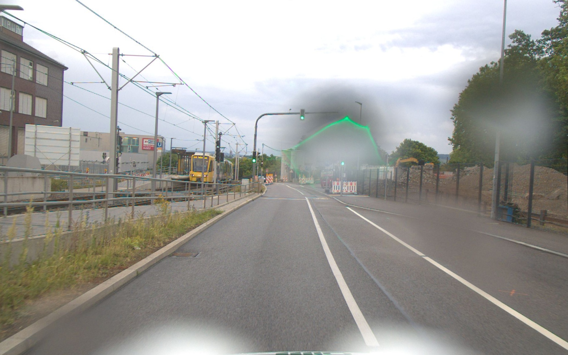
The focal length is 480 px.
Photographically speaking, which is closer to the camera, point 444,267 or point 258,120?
point 444,267

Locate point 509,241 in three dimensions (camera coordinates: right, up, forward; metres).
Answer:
(5.36, -1.56, 11.58)

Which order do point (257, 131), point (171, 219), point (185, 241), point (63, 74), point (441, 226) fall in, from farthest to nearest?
point (63, 74) → point (257, 131) → point (441, 226) → point (171, 219) → point (185, 241)

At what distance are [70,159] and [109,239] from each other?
1348 inches

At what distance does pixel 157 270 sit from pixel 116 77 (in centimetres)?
1859

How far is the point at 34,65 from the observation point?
65.2 meters

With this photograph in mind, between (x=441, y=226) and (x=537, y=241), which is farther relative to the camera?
(x=441, y=226)

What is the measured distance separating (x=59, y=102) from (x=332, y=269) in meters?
75.2

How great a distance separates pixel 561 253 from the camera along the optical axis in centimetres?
984

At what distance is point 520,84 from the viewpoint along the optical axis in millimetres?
55997

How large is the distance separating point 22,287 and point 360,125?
1601 inches

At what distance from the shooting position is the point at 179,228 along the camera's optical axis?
38.7ft

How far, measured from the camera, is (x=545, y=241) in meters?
11.5

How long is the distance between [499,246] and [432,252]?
83.7 inches

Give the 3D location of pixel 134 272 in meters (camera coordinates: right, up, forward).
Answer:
(-2.23, -1.34, 6.90)

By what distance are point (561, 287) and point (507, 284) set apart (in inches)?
28.1

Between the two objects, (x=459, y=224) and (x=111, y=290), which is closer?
(x=111, y=290)

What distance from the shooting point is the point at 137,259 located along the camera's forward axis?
7.82 metres

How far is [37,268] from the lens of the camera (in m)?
6.10

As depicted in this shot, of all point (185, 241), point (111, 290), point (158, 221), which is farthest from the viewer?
point (158, 221)

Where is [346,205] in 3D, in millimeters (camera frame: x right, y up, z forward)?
(3027, -1536, 25030)

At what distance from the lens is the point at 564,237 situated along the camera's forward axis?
492 inches

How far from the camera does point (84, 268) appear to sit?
663 centimetres
